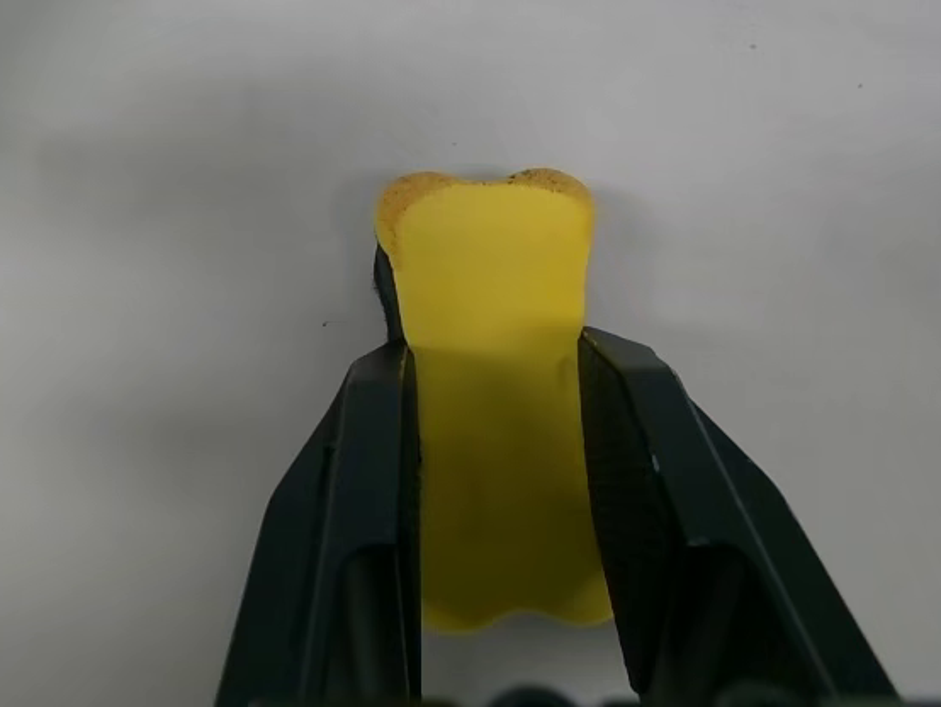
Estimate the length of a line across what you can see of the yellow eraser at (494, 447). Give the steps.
Physical span ≈ 6.1 cm
Endpoints: (483, 183), (502, 616)
Span in the image = √((502 - 483)² + (616 - 183)²) = 433 px
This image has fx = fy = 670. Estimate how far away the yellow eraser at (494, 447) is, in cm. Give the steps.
Distance = focal length × physical span / span in the image = 670 × 6.1 / 433 = 9.4 cm
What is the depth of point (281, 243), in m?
0.12
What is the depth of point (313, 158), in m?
0.13
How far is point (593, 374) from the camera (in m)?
0.09
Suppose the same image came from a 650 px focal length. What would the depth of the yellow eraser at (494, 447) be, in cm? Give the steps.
Distance = focal length × physical span / span in the image = 650 × 6.1 / 433 = 9.2 cm
